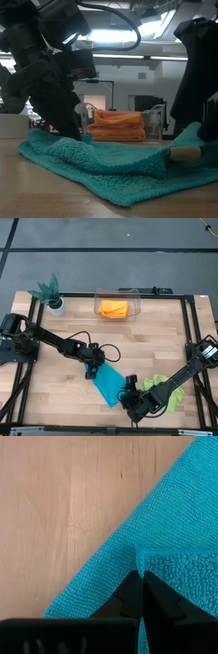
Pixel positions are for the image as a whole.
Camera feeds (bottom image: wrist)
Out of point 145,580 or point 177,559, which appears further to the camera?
point 177,559

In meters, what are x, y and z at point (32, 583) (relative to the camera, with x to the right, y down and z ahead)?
(-0.046, 0.023, 0.122)

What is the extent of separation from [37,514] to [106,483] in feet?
0.164

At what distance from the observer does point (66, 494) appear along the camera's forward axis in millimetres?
132

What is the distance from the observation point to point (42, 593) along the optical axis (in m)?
0.120

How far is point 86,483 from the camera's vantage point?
0.439 ft

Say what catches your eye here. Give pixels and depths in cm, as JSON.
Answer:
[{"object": "bench", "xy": [8, 515], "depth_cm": 13.1}]

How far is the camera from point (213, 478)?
0.125 metres

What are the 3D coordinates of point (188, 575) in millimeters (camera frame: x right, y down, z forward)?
(47, 18, 112)

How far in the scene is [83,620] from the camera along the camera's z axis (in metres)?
0.036

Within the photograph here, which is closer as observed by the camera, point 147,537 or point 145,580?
point 145,580

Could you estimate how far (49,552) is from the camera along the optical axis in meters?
0.125

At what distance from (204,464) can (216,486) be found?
0.68 inches

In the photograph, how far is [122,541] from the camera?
0.391ft

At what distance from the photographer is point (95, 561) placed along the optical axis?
4.63 inches

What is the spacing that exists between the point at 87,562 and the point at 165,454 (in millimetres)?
93

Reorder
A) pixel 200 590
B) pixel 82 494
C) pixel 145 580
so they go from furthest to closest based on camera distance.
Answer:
pixel 82 494, pixel 200 590, pixel 145 580
